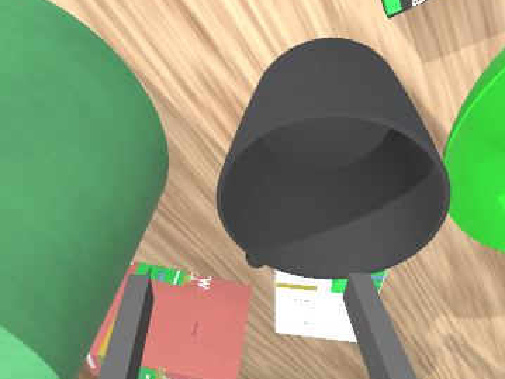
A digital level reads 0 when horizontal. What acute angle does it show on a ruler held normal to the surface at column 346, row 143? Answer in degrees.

90

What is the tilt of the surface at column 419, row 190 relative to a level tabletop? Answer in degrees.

88

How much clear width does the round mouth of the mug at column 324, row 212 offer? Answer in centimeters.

9

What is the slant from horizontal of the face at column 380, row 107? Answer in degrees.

89

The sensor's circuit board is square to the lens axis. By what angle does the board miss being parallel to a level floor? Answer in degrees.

41

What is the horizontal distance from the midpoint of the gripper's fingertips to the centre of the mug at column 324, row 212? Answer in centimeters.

3

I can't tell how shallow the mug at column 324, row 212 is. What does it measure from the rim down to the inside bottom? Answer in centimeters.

9

